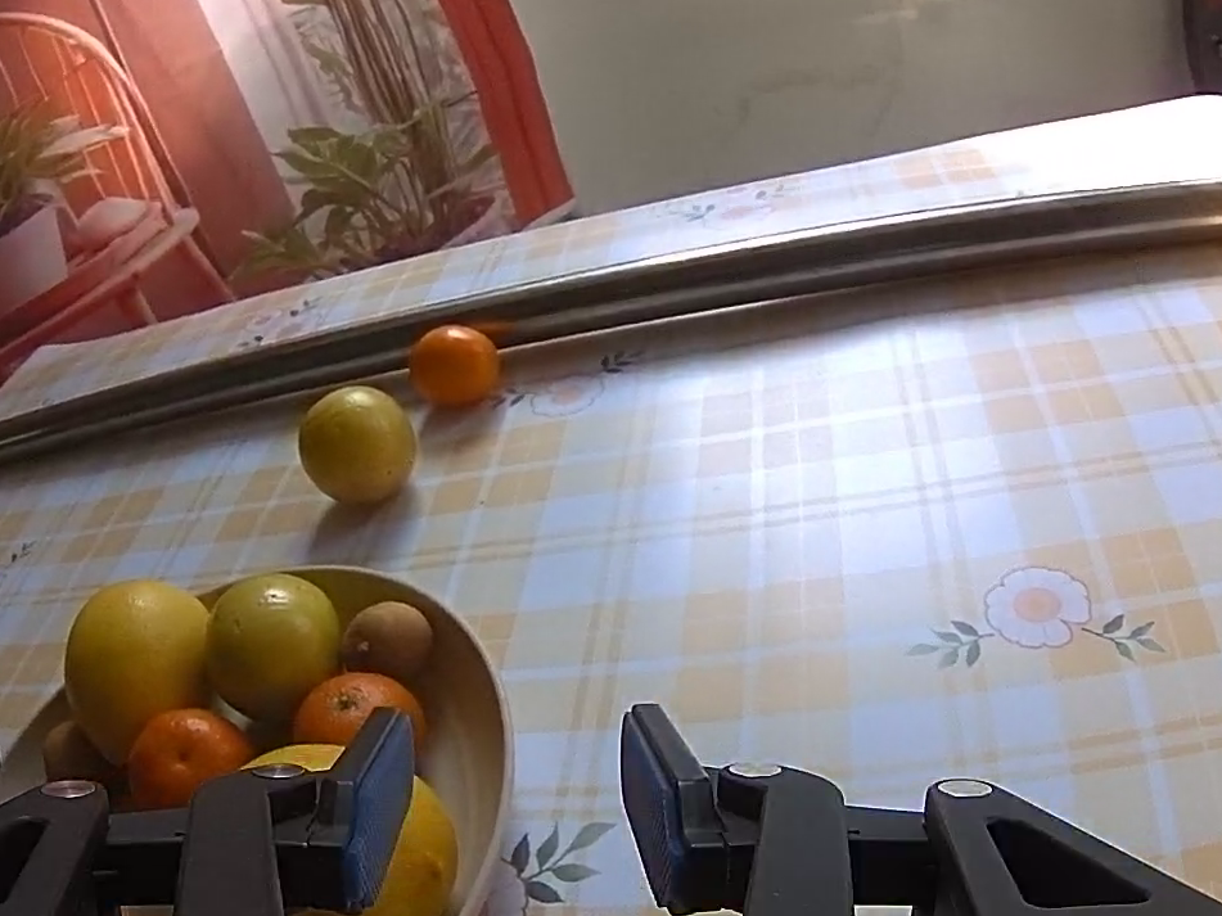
[request] Vertically in the image, from the bowl at (468, 756) to the orange at (454, 366): up or down?
[reply] up
[request] In this photo, with respect to the orange at (454, 366), does the yellow-green fruit at (140, 639) appear left or right?
[reply] left
[request] For a robot that picked up the bowl at (468, 756), which way would it carry it to reach the yellow-green fruit at (140, 639), left or right in the frame?
[reply] left
[request] In the image, going from the orange at (454, 366) to the yellow-green fruit at (140, 639), is the direction up or down?
[reply] down
[request] Depth from the camera, the bowl at (468, 756) as reference: is the orange at (454, 366) closer or farther?
[reply] farther
[request] Is the orange at (454, 366) slimmer than 2 cm? True or false?
[reply] false
